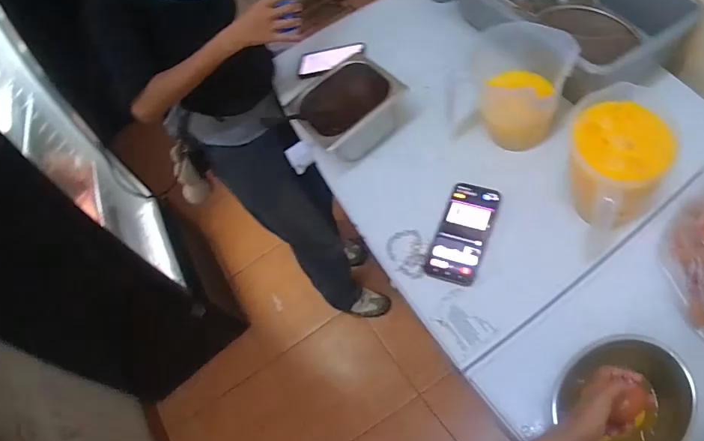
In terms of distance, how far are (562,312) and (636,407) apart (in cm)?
20.3

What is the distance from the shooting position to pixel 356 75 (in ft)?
2.735

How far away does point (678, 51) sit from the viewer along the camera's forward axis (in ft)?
2.341

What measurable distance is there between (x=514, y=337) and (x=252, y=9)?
69.0 cm

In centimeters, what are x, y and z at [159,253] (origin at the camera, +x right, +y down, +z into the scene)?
(-69.8, 12.5, 154.1)

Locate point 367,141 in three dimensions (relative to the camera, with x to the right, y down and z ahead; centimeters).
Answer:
(2.6, -13.9, 81.4)

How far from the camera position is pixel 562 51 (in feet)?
1.988

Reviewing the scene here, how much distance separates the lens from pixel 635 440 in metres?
0.448

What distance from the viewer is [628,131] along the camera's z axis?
522 millimetres

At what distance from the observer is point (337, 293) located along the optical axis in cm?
149.6

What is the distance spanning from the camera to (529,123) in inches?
27.10

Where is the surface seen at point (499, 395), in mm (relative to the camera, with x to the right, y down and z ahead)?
(186, 242, 575)

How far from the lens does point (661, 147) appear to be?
1.641ft

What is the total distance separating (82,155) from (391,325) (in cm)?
119.0

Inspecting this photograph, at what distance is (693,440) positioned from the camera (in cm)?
43.6
